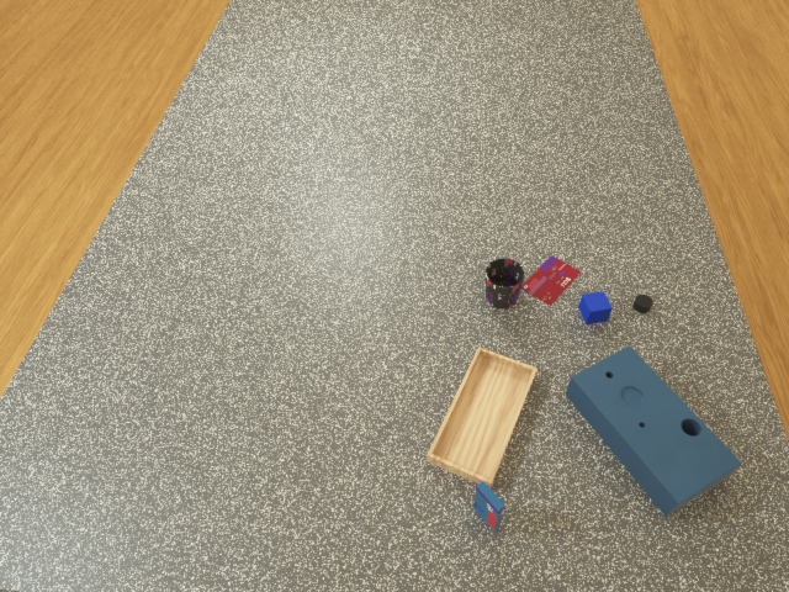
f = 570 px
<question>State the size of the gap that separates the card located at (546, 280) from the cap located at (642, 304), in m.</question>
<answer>0.089 m</answer>
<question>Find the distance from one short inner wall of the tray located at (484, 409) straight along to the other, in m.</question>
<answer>0.163 m</answer>
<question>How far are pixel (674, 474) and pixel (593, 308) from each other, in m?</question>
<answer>0.245 m</answer>
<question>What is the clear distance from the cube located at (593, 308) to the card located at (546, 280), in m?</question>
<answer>0.033 m</answer>
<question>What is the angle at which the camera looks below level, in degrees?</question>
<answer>52°</answer>
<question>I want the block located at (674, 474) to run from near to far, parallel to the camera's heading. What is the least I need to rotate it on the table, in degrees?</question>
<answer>23°</answer>
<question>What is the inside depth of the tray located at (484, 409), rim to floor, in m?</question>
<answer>0.014 m</answer>
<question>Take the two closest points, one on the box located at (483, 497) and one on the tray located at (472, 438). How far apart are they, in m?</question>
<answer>0.021 m</answer>
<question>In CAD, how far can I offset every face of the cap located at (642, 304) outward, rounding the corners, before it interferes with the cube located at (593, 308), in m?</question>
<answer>0.045 m</answer>
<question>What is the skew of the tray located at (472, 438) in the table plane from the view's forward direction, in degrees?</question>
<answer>31°</answer>
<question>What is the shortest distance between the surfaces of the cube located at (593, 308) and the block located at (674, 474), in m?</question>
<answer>0.071 m</answer>
